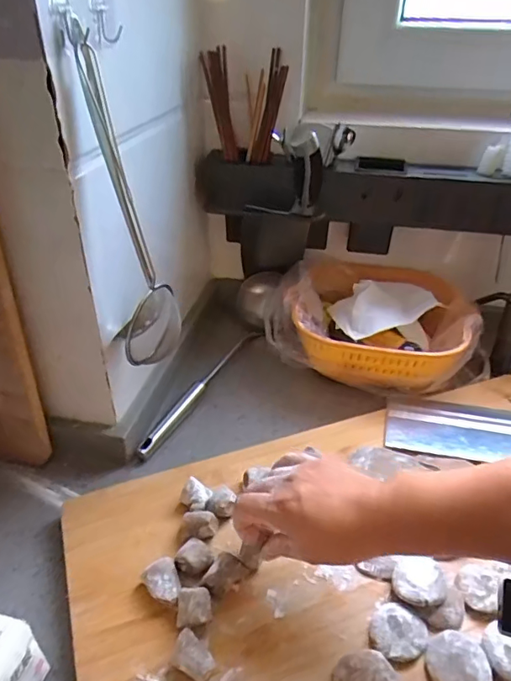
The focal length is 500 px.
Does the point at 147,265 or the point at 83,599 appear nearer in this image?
the point at 83,599

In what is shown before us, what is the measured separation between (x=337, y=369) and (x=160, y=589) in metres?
0.336

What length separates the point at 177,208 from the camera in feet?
2.311

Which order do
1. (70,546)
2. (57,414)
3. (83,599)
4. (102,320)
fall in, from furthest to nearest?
1. (57,414)
2. (102,320)
3. (70,546)
4. (83,599)

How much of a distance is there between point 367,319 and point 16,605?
487 millimetres

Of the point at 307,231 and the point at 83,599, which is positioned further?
the point at 307,231

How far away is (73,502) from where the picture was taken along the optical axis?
491 millimetres

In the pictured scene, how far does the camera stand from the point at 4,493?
1.739ft

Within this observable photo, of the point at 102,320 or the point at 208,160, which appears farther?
the point at 208,160

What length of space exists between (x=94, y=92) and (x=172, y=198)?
0.979ft

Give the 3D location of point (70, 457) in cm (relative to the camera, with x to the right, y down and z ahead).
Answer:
(-20.5, 13.0, 55.6)

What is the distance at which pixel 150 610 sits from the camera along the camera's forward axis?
40.1 centimetres

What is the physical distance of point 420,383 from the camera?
0.624 m

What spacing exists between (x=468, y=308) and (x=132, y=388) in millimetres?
463

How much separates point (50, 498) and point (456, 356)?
1.576 ft

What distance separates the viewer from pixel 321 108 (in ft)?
2.845

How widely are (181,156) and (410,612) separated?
0.557 m

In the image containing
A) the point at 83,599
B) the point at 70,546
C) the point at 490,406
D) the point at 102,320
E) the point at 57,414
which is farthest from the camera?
the point at 490,406

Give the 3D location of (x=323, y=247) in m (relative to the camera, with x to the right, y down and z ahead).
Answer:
(0.101, -0.137, 0.744)

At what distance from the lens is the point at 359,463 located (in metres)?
0.532

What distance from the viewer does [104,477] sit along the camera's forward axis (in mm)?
545

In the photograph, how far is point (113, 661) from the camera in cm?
37.2

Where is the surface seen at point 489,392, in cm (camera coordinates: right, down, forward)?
(29.7, 6.6, 63.8)
